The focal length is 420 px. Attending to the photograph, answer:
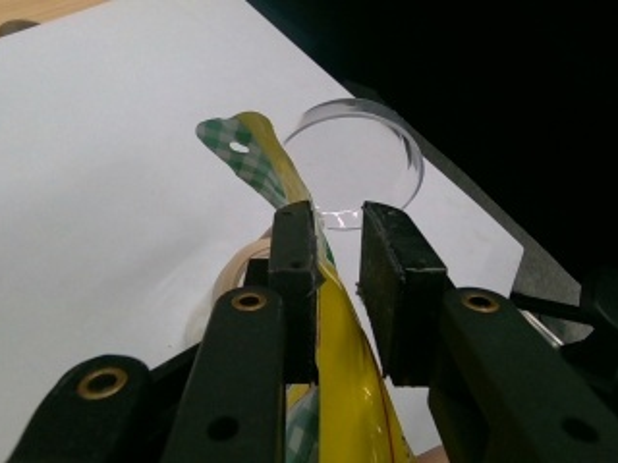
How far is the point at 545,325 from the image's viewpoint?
1.465 metres

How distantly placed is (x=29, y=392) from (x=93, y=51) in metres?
0.287

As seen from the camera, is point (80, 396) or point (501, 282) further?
point (501, 282)

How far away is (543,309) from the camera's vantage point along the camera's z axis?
1361 millimetres

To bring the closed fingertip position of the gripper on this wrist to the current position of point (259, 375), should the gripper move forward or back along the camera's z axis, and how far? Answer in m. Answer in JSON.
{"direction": "back", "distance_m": 0.054}

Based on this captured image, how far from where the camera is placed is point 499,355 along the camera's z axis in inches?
2.43

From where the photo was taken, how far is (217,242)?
334 mm

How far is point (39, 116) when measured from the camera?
0.315 metres

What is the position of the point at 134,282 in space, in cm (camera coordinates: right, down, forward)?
(-12.3, 3.6, 29.1)

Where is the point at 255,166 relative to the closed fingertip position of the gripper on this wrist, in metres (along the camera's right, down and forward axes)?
(-0.027, -0.027, 0.052)

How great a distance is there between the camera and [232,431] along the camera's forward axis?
52mm

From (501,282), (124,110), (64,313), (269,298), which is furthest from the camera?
(501,282)

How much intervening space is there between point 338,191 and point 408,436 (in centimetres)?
22.0

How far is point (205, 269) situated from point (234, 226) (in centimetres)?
4.7

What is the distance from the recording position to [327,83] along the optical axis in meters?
0.488

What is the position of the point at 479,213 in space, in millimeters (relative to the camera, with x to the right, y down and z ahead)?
(200, -22, 498)

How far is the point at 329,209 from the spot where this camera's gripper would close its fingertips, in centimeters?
11.9

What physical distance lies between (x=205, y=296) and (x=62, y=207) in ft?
0.392

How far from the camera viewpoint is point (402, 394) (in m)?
0.347

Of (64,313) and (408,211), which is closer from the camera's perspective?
(64,313)

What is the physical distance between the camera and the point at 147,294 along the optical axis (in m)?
0.291

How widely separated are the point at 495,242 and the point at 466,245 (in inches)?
1.90

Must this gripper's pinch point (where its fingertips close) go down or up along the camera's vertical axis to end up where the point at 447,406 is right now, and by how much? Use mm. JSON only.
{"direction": "down", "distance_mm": 29}

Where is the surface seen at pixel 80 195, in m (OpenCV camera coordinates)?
(-0.168, -0.026, 0.301)

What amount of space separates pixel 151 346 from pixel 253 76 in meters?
0.295

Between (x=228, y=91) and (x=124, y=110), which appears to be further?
(x=228, y=91)

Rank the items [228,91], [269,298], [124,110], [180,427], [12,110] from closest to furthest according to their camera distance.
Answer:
[180,427] → [269,298] → [12,110] → [124,110] → [228,91]
